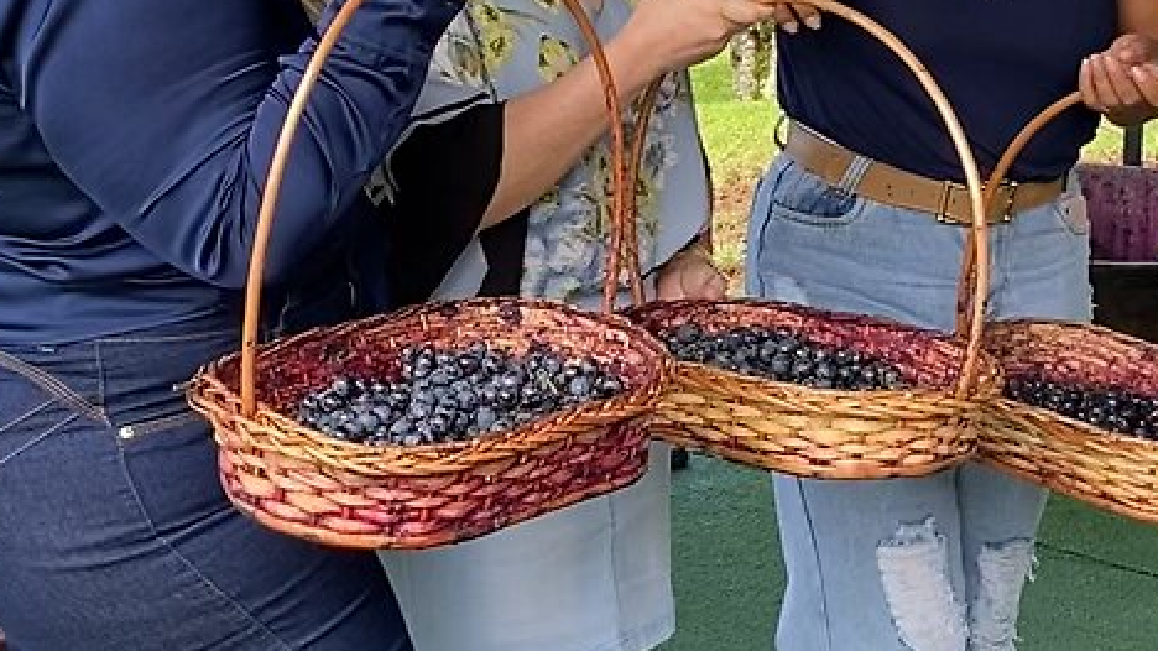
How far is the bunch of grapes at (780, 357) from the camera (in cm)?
214.5
